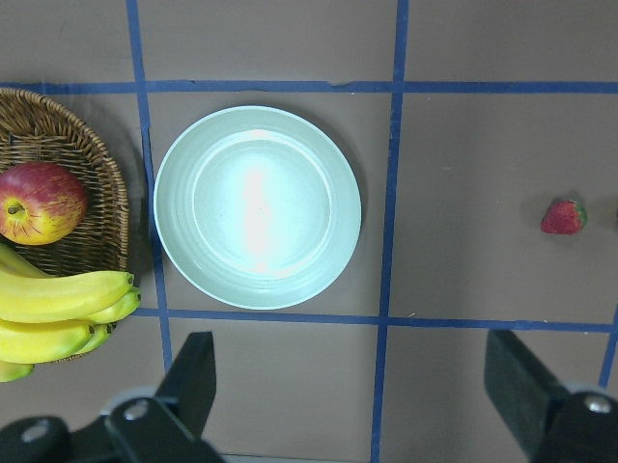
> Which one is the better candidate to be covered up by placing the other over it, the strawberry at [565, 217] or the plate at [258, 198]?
the strawberry
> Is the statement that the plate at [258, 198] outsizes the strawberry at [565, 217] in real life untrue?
no
